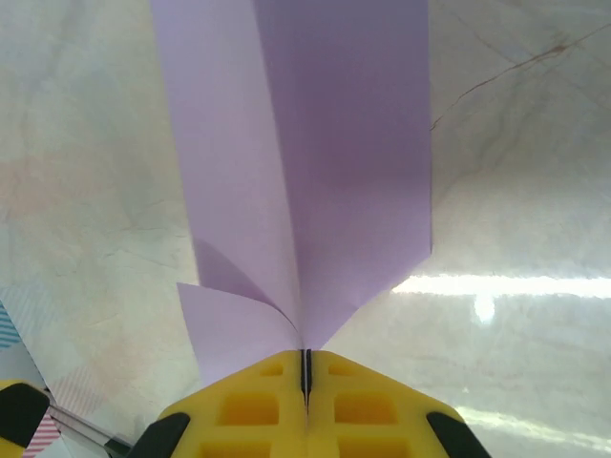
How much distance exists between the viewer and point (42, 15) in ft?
0.690

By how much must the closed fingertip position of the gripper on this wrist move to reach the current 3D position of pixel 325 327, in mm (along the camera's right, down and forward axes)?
(9, 9, 78)

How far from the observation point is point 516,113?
0.105 m

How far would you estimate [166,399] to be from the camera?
12.59 inches

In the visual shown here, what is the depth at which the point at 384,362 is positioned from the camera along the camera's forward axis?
168mm

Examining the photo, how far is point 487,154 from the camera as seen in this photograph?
0.373 feet

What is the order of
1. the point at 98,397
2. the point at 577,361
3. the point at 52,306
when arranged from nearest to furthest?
1. the point at 577,361
2. the point at 52,306
3. the point at 98,397

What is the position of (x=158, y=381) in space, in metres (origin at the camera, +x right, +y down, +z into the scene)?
(-0.120, 0.127, 0.314)

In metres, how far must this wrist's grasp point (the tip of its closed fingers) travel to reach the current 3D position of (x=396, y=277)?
0.067

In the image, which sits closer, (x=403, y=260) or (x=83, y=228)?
(x=403, y=260)

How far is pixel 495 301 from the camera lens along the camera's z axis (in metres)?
0.129

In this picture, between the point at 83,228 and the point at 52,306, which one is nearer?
the point at 83,228

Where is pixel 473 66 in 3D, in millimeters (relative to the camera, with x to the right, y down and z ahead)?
(49, -47, 107)

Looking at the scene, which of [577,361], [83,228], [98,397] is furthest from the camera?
[98,397]

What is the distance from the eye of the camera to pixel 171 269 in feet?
0.778

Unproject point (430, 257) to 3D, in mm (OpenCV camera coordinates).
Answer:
(47, 10, 137)

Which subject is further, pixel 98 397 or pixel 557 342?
pixel 98 397

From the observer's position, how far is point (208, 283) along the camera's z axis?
21.5 centimetres

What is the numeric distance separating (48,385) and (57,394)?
0.025 meters

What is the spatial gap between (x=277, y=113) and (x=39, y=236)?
30.6 cm

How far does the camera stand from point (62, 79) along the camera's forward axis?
0.224m

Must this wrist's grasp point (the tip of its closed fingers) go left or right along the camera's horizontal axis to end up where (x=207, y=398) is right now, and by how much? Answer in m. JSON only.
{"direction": "left", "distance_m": 0.019}

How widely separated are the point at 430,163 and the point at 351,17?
0.173ft

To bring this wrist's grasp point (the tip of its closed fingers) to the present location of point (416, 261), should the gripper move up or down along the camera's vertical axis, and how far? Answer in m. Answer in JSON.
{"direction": "up", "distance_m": 0.023}

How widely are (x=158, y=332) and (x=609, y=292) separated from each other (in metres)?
0.268

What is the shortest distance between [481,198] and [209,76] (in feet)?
0.392

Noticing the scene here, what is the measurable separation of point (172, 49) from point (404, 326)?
15.8cm
